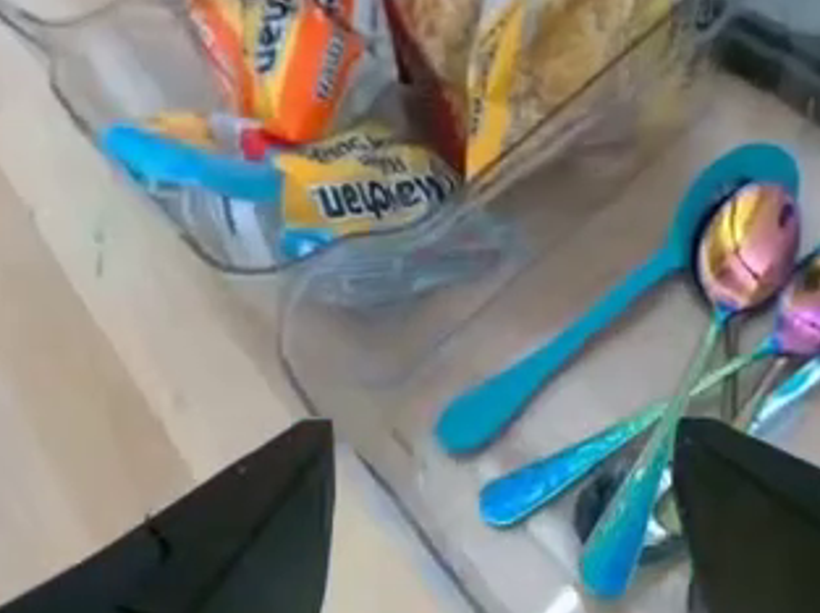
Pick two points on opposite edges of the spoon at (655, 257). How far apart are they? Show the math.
Real span: about 18.7 cm
Endpoints: (438, 436), (785, 152)
Span in the image = sqrt((785 - 438)^2 + (436 - 152)^2) = 448 px
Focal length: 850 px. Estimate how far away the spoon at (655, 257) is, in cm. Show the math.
Distance = focal length * real span / span in the image = 850 * 18.7 / 448 = 35.5 cm
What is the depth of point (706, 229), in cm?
33.3
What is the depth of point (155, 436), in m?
0.354
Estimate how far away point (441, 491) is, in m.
0.314
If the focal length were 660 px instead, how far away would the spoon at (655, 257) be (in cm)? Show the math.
Distance = focal length * real span / span in the image = 660 * 18.7 / 448 = 27.5 cm
